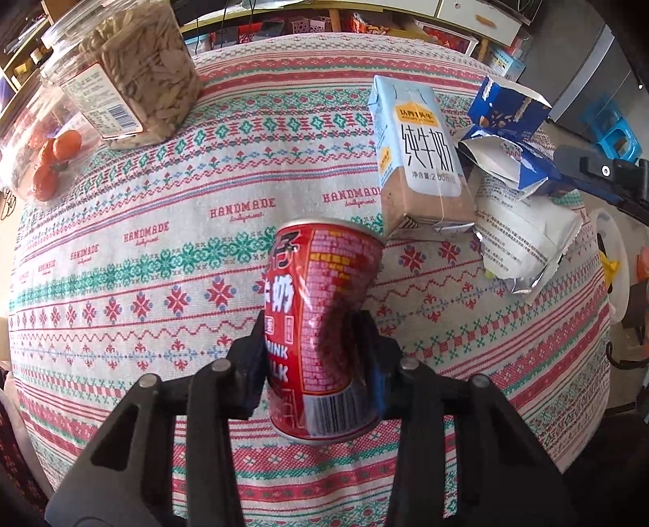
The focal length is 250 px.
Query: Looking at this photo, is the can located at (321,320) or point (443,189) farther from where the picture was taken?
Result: Point (443,189).
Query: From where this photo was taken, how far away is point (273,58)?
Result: 19.3 centimeters.
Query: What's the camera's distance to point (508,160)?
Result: 12.6 centimeters.
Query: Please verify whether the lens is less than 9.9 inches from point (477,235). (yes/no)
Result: Yes.
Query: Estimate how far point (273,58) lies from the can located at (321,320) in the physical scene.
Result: 25.2 centimeters.
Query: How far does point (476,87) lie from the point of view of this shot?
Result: 20.2 centimeters.
